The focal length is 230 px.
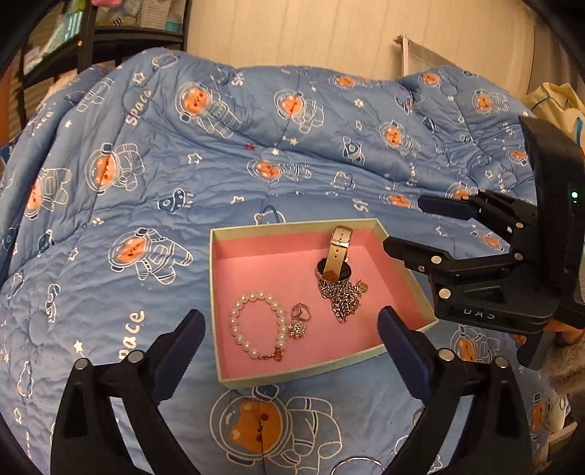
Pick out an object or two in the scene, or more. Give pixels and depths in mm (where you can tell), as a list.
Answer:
- beige strap (335,261): 221 mm
- blue astronaut-print quilt (219,164): 361 mm
- pearl bracelet (255,325)
- dark shelf (73,44)
- thin ring-like hoop (356,465)
- pink-lined box (255,263): 255 mm

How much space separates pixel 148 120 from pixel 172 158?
8.5 centimetres

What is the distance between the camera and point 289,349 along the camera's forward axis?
193 mm

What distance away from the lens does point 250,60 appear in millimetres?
876

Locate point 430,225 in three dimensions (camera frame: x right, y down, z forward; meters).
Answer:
(0.226, -0.033, 0.317)

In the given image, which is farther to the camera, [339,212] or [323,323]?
[339,212]

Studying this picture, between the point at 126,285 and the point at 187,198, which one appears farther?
the point at 187,198

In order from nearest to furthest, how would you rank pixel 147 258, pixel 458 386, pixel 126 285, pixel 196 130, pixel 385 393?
pixel 458 386, pixel 385 393, pixel 126 285, pixel 147 258, pixel 196 130

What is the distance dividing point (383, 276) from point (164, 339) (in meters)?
0.248

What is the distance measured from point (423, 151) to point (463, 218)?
42.0 centimetres

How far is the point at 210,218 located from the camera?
0.292 m

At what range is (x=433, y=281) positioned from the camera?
0.389 feet

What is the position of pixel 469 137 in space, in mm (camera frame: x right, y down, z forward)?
(537, -330, 457)

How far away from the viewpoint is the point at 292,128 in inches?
15.37

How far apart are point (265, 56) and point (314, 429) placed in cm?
137.1

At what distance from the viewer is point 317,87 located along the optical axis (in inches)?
15.90

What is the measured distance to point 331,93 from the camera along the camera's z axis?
0.413 meters

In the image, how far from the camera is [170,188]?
317 mm
